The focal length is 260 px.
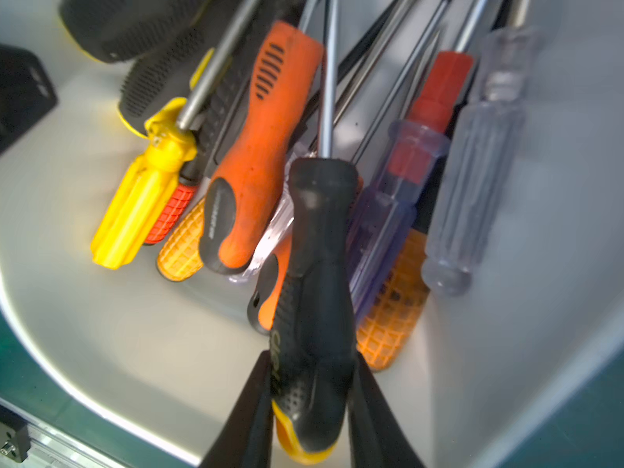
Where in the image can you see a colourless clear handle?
(473, 162)

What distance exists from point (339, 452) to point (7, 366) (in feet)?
1.16

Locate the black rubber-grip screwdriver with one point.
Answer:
(315, 263)

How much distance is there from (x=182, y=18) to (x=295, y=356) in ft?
0.35

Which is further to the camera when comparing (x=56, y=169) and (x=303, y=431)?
(x=56, y=169)

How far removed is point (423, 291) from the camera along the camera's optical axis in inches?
4.30

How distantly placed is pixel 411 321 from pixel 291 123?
8.8 centimetres

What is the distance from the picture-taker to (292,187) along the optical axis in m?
0.07

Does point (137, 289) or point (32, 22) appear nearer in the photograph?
point (32, 22)

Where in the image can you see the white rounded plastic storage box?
(89, 324)

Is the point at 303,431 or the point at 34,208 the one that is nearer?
the point at 303,431

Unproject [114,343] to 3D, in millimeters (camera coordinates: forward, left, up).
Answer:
(116, 90, -47)

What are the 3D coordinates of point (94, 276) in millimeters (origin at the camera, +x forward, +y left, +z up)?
(120, 103, -19)

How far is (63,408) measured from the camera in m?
0.24

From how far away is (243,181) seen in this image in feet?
0.31

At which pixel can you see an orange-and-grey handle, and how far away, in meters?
[251, 162], 0.091 meters

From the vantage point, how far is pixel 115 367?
0.11m

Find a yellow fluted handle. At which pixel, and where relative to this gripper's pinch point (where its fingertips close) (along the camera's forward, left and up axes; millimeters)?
[141, 194], offset (11, 73, 64)

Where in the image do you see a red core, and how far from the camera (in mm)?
[405,174], 93 mm

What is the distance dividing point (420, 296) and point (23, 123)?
0.14m

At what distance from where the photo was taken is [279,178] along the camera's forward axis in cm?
9.6

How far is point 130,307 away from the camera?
129 mm

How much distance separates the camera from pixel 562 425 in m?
0.14
